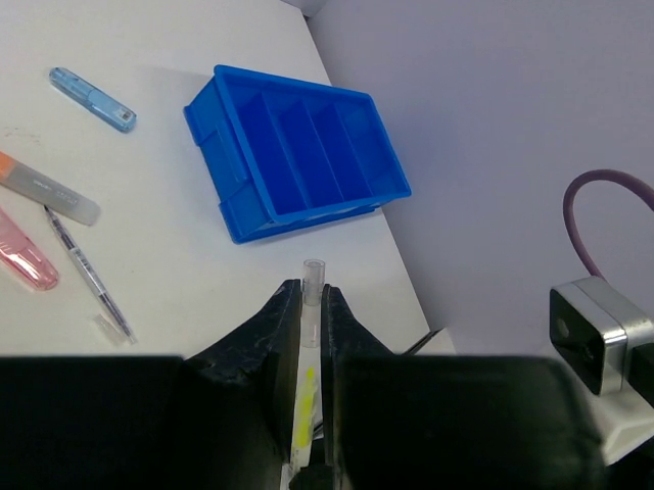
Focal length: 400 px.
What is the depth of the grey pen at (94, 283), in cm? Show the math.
True size ≈ 14.4 cm
Endpoints: (44, 206), (133, 342)
Size in pixels = √((133 - 44)² + (342 - 206)²) = 163 px
Depth = focal length · true size / size in pixels = 400 · 14.4 / 163 = 35.3 cm
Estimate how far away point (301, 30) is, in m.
0.795
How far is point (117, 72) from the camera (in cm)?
45.5
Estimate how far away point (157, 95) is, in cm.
48.6
